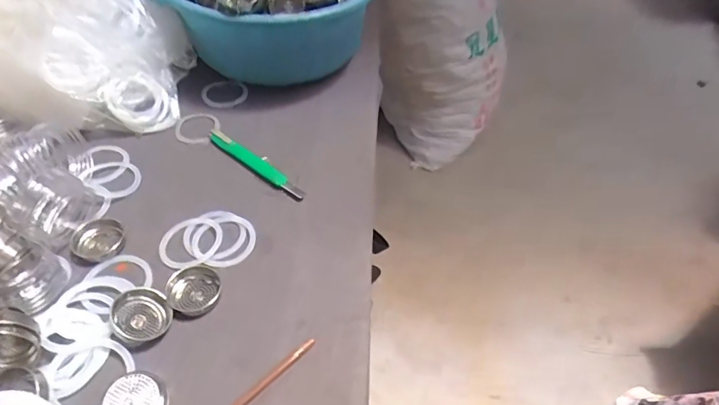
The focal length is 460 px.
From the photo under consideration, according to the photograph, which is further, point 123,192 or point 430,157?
point 430,157

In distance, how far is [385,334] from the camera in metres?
1.112

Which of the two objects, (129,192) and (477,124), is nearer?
(129,192)

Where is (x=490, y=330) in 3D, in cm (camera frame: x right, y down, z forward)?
(33.4, 32.6, 117.6)

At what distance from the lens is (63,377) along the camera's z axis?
342mm

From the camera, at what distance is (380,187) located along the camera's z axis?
1534 millimetres

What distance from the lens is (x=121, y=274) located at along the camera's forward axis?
0.409m

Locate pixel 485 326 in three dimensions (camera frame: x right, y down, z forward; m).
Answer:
(0.323, 0.317, 1.183)

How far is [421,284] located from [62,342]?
101.1 cm

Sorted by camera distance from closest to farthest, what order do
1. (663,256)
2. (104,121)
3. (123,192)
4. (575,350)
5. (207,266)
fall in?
(207,266) < (123,192) < (104,121) < (575,350) < (663,256)

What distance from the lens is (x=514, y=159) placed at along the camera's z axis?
158.5cm

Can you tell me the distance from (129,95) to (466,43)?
1070 millimetres

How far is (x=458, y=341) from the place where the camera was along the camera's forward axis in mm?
1151

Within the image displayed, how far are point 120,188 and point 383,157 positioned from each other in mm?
1119

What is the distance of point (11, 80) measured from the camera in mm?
487

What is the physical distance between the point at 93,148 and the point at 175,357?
274 mm

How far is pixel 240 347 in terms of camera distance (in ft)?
1.219

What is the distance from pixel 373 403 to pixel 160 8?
0.844m

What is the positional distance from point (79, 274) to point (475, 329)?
0.977 meters

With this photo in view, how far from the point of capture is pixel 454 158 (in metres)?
1.568

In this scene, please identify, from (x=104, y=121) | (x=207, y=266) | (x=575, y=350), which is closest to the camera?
(x=207, y=266)

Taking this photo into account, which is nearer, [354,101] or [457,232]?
[354,101]

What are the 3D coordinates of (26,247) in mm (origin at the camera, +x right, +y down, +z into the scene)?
(-267, 36, 370)
